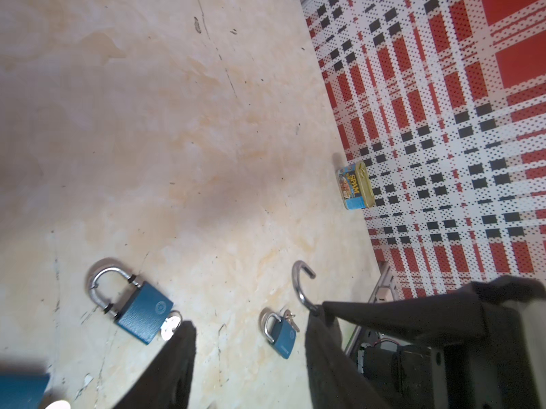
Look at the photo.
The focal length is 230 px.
Of the padlock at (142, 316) and the key at (290, 316), how many sit further right in the photo than the key at (290, 316): none or one? -> none
Pulling the padlock toward the side edge of the photo it's farthest from: left or right? -> right
